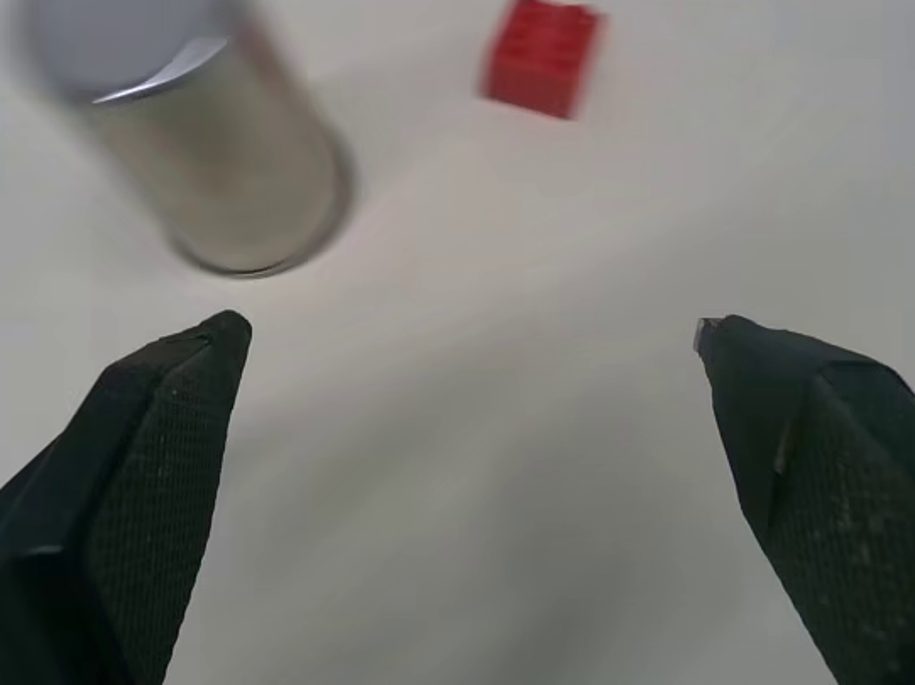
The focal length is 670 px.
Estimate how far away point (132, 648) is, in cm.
6.3
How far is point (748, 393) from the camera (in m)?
0.083
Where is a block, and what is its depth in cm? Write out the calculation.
Pixel: (545, 46)
Edges: (525, 107), (560, 3)
Size in pixels = sqrt((560 - 525)^2 + (107 - 3)^2) = 110 px
Actual size ≈ 3.5 cm
Distance from the camera = focal length * actual size / size in pixels = 670 * 3.5 / 110 = 21.3 cm
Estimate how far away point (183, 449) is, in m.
0.076
